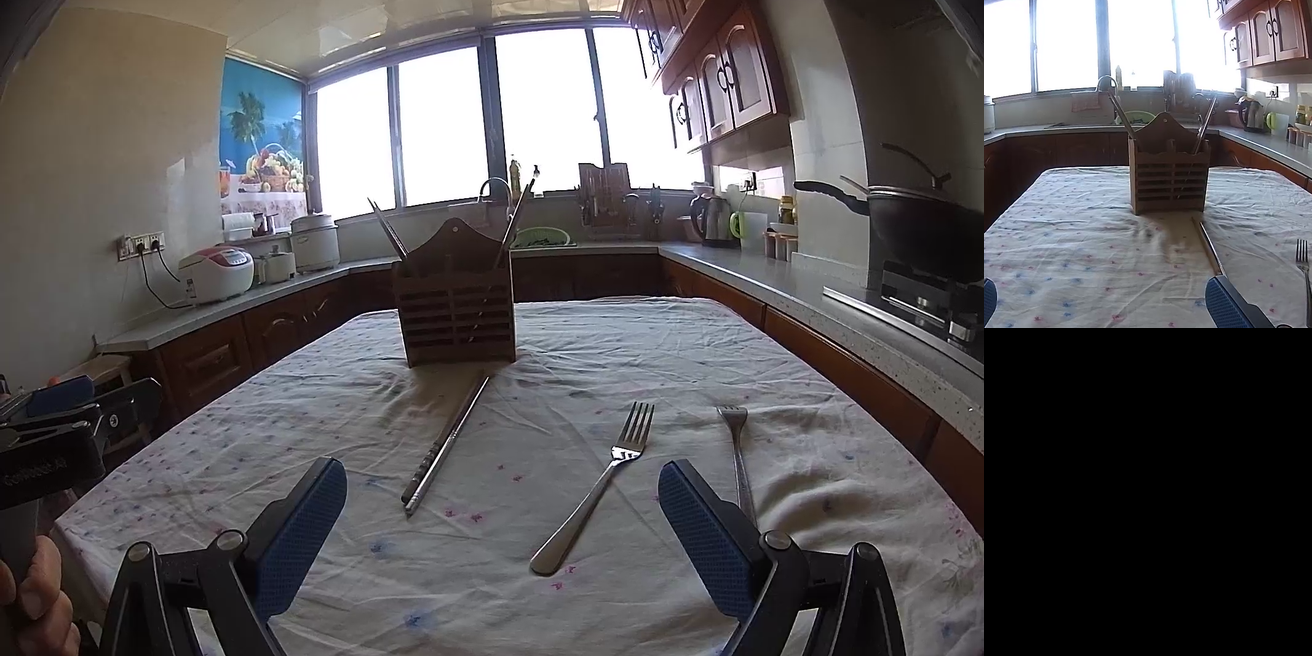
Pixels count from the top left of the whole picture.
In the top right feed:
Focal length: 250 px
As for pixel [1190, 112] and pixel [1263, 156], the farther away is pixel [1190, 112].
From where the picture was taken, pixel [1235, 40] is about 176.1 cm away.
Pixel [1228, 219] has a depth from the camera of 45.7 cm.
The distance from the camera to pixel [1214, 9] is 179.7 cm.
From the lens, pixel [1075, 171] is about 73.5 cm away.
